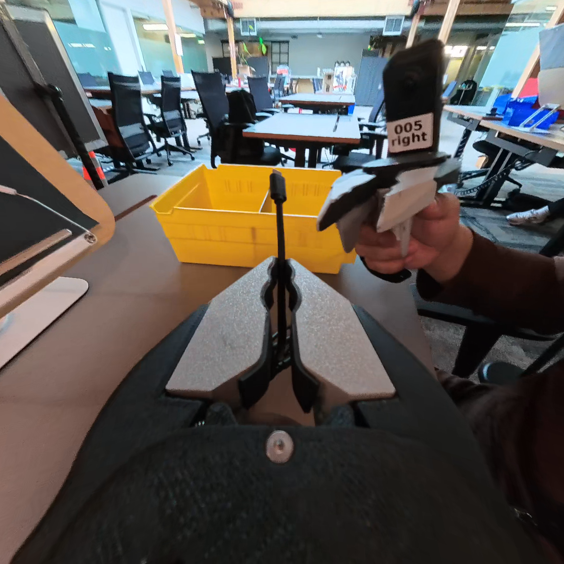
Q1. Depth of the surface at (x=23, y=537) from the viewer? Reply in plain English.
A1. Seen from the camera, the surface at (x=23, y=537) lies at a depth of 0.160 metres.

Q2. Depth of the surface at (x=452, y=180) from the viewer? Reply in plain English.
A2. Seen from the camera, the surface at (x=452, y=180) lies at a depth of 0.174 metres.

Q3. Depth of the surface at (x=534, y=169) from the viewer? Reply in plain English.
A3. Seen from the camera, the surface at (x=534, y=169) lies at a depth of 3.582 metres.

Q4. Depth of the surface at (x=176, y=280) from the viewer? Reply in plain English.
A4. Seen from the camera, the surface at (x=176, y=280) lies at a depth of 0.365 metres.

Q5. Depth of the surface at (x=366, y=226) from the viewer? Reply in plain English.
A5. Seen from the camera, the surface at (x=366, y=226) lies at a depth of 0.238 metres.

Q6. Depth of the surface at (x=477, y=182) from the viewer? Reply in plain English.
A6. Seen from the camera, the surface at (x=477, y=182) lies at a depth of 2.989 metres.

